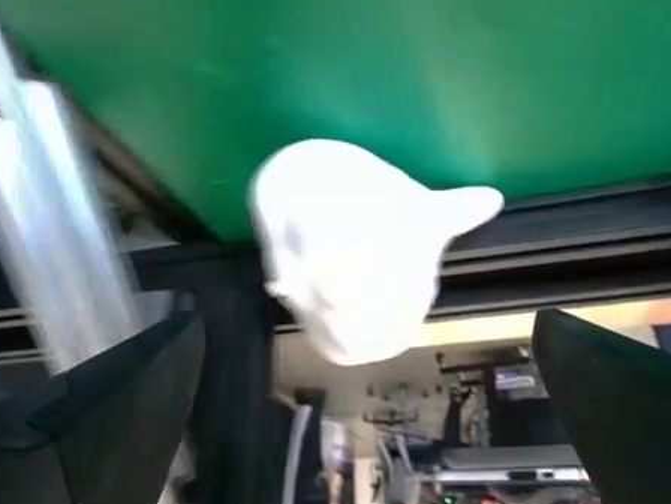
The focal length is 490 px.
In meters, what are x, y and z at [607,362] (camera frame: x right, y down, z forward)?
(0.047, 0.019, 0.084)

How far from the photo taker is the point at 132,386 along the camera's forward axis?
0.074m

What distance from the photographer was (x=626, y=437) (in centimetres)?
8.0

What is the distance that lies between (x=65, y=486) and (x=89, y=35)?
0.365 feet

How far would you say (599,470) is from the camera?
0.284 feet

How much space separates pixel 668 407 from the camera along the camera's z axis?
0.232ft

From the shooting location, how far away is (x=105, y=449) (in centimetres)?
6.7

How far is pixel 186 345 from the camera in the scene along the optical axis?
0.308 ft

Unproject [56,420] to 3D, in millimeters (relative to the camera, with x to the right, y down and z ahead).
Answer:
(-35, 21, 61)

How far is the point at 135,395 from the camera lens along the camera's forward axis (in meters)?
0.075

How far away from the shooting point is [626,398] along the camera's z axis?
7.9 cm

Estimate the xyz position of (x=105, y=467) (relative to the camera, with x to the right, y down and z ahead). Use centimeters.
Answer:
(-3.2, 3.0, 6.7)

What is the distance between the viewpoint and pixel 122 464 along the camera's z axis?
0.072m
